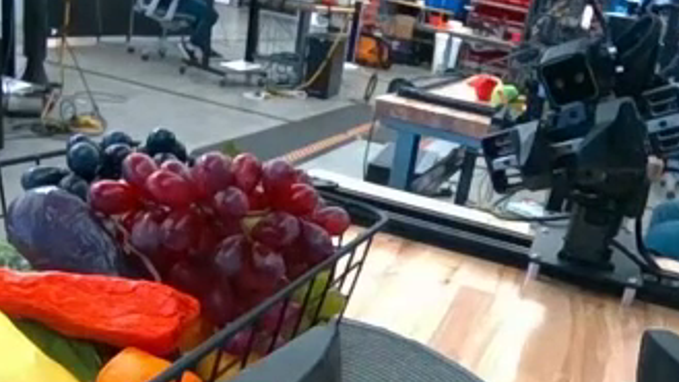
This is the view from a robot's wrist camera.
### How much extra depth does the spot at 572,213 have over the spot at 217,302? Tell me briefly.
373 millimetres.

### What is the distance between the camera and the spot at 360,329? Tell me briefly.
Close to 539 millimetres.

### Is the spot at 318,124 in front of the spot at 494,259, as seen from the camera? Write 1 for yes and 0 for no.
0

